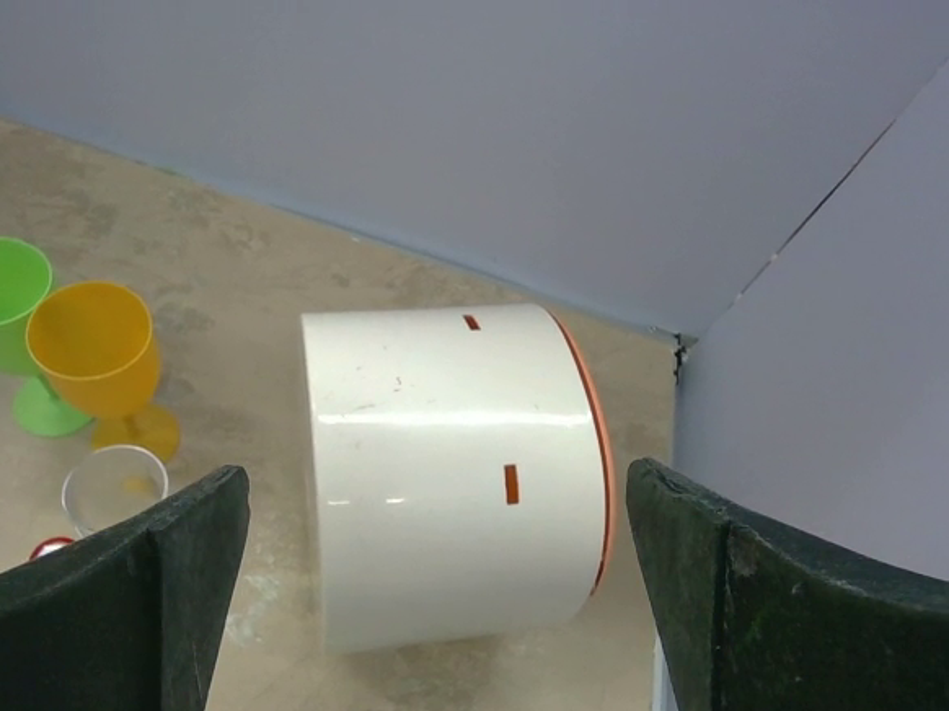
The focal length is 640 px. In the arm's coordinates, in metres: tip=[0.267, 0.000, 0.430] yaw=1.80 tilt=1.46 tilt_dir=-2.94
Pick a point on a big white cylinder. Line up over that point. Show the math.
Big white cylinder: at (462, 485)
Going straight down, the gripper lands at: (337, 704)
Offset right in the picture ≈ 0.050 m
Offset up in the picture ≈ 0.083 m
Picture right, in the arm's axes = (cos(yaw), sin(yaw)) = (cos(1.80), sin(1.80)) = (-0.227, 0.974)
Picture up, in the arm's axes = (-sin(yaw), cos(yaw)) = (-0.974, -0.227)
Move = offset right * picture right + offset up * picture up = 0.050 * (-0.227, 0.974) + 0.083 * (-0.974, -0.227) = (-0.092, 0.030) m
New position = tip + move = (0.267, 0.000) + (-0.092, 0.030) = (0.175, 0.030) m
Length of the move = sqrt((-0.092)^2 + 0.030^2) = 0.097 m
Lined up before moving (within 0.02 m)? 0.097 >= 0.02, so no
